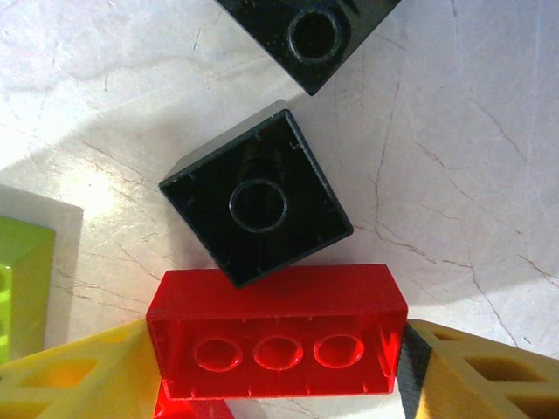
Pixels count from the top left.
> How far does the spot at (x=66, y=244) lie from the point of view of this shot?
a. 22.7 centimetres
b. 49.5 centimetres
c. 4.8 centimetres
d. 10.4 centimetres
d.
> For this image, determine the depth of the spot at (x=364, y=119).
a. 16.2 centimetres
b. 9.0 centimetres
b.
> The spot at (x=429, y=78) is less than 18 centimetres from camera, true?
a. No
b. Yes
b.
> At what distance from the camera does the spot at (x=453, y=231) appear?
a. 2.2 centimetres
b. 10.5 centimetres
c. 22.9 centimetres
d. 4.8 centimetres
b.
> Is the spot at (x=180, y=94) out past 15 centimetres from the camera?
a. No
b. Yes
a.
